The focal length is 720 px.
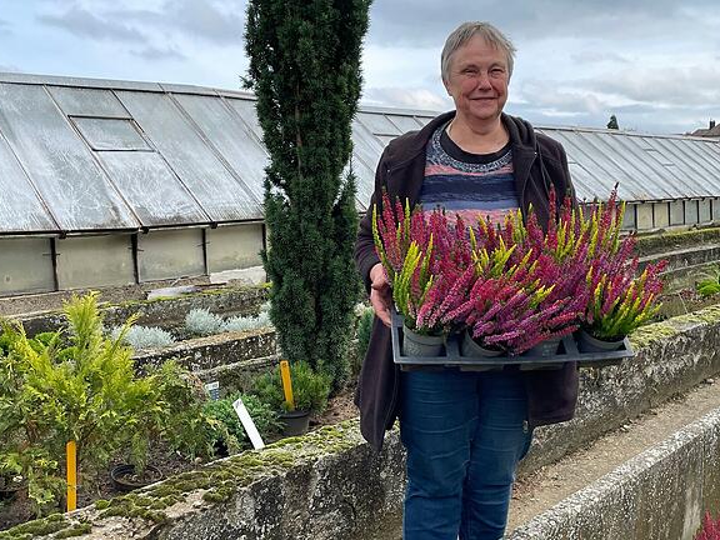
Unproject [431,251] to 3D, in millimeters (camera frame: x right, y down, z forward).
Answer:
(188, -47, 1871)

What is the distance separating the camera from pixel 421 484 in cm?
214

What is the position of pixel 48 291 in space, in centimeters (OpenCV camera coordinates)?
(-318, 22, 745)

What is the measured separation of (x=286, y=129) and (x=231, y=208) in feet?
15.5

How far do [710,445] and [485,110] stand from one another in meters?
2.21

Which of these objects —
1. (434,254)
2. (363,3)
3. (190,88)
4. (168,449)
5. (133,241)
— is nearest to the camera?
(434,254)

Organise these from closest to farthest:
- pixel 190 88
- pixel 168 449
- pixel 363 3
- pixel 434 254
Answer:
pixel 434 254, pixel 168 449, pixel 363 3, pixel 190 88

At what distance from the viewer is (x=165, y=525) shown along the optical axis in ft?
7.18

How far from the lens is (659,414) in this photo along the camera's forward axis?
4.72 meters

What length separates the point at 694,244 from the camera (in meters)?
13.3

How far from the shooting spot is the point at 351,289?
174 inches

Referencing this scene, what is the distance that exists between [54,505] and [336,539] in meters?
1.04

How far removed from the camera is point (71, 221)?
296 inches

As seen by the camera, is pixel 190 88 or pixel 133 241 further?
pixel 190 88

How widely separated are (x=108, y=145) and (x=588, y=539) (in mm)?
7767

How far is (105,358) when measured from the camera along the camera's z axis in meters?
2.76

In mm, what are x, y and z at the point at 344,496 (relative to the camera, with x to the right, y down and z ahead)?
(-61, 894, 2839)

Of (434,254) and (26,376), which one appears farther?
(26,376)

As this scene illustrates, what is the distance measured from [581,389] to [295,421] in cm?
161

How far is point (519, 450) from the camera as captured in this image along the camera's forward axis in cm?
222

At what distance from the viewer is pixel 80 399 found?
258 cm

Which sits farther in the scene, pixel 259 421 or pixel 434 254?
pixel 259 421

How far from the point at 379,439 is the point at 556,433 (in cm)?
208
